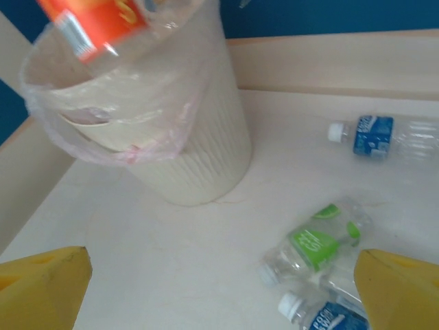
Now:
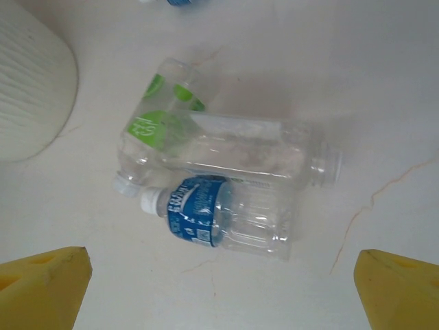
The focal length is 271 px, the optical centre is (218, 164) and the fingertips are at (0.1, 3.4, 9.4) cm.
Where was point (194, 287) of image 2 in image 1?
out of view
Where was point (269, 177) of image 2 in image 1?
out of view
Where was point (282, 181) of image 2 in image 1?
out of view
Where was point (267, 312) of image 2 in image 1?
out of view
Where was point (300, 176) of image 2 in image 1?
out of view
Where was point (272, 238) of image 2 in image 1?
out of view
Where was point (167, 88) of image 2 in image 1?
[340, 220]
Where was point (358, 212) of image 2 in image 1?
out of view
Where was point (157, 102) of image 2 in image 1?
[328, 227]
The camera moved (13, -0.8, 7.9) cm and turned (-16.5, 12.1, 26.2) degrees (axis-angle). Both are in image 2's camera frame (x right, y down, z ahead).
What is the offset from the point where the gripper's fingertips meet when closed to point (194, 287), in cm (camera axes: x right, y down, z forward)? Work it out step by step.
Match in image 1: out of view, so can't triangulate
Depth by eye ≈ 30.1 cm
Right of the camera = (x - centre x) · depth / focal length = (194 - 218) · 30.1 / 271 = -2.7 cm
Down from the camera = (y - centre y) · depth / focal length = (287 - 164) · 30.1 / 271 = 13.7 cm
From the fingertips = (right, down, depth) - fingertips = (-2.7, 13.7, 30.1) - (0.1, 3.4, 9.4) = (-2.8, 10.3, 20.7) cm
Between the fingers? no
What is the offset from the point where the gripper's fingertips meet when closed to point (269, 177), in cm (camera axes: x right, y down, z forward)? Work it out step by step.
Match in image 1: out of view, so can't triangulate
Depth by eye ≈ 21.7 cm
Right of the camera = (x - centre x) · depth / focal length = (269 - 218) · 21.7 / 271 = 4.1 cm
Down from the camera = (y - centre y) · depth / focal length = (177 - 164) · 21.7 / 271 = 1.0 cm
From the fingertips = (right, down, depth) - fingertips = (4.1, 1.0, 21.7) - (0.1, 3.4, 9.4) = (4.0, -2.4, 12.3) cm
Between the fingers? no
